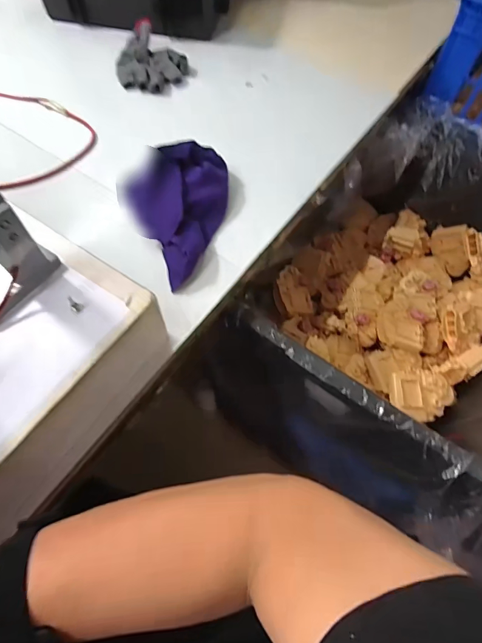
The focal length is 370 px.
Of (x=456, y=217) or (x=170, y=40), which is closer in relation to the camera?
(x=170, y=40)

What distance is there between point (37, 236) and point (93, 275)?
6.4cm

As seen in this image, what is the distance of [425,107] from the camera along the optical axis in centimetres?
65.1

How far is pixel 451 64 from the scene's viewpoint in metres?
0.606

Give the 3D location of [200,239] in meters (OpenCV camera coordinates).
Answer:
(-0.042, -0.086, 0.388)

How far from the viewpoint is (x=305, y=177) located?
467mm

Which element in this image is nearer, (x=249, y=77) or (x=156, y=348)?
(x=156, y=348)

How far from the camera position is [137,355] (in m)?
0.311

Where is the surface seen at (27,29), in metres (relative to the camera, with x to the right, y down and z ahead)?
(-0.336, -0.459, 0.583)

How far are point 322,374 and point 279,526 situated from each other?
248 millimetres

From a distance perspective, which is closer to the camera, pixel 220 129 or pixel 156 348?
pixel 156 348

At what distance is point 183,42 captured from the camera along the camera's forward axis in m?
0.573

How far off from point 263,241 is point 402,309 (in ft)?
1.074

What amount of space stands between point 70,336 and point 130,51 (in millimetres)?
474

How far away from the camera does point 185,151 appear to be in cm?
39.7

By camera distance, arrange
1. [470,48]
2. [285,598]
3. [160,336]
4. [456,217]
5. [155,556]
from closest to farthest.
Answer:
1. [285,598]
2. [155,556]
3. [160,336]
4. [470,48]
5. [456,217]

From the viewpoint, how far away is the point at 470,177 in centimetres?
64.1

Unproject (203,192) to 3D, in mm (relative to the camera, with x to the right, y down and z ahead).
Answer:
(-41, -139, 402)

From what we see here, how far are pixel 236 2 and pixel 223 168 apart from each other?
0.446 meters

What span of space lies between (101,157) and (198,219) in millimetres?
176

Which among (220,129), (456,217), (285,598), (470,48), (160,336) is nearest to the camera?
(285,598)

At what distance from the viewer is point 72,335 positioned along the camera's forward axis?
277 millimetres

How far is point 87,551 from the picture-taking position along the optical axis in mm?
190
